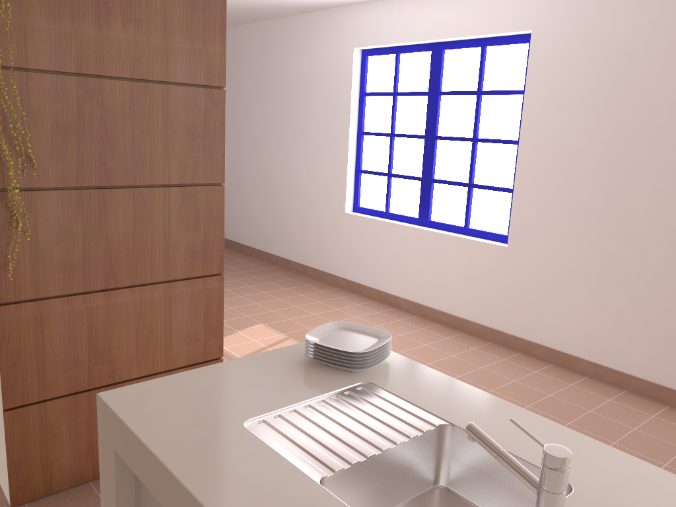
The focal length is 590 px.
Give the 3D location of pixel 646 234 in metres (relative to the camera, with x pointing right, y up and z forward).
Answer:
(1.78, 0.11, 3.38)

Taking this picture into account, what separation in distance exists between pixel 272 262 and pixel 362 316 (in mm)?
1904

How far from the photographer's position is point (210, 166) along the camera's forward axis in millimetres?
2472

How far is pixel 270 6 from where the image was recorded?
17.3 ft

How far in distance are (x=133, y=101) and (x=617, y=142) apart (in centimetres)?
272

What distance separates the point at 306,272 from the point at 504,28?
2.95m

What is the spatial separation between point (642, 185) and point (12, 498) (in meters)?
3.45

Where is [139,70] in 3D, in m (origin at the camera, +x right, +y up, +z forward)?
(-0.75, 0.69, 2.20)

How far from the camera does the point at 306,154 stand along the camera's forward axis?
5.69 metres

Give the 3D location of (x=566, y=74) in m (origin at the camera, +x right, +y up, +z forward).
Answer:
(1.42, 1.11, 3.64)

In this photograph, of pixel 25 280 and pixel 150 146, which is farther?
pixel 150 146

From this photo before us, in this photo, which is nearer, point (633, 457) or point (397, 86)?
point (633, 457)

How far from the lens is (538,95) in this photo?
3800 mm

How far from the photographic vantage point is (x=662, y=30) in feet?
10.5

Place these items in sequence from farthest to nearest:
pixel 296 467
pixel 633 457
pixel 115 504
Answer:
1. pixel 115 504
2. pixel 633 457
3. pixel 296 467

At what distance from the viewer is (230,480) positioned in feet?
3.64

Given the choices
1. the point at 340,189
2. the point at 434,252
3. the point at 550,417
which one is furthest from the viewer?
the point at 340,189

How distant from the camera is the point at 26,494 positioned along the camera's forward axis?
7.32ft

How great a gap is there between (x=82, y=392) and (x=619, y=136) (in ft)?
10.3

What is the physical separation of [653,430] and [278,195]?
4.10 metres

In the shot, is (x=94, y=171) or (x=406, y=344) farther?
(x=406, y=344)

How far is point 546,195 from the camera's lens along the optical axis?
3824 millimetres

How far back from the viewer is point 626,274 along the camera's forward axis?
349 centimetres
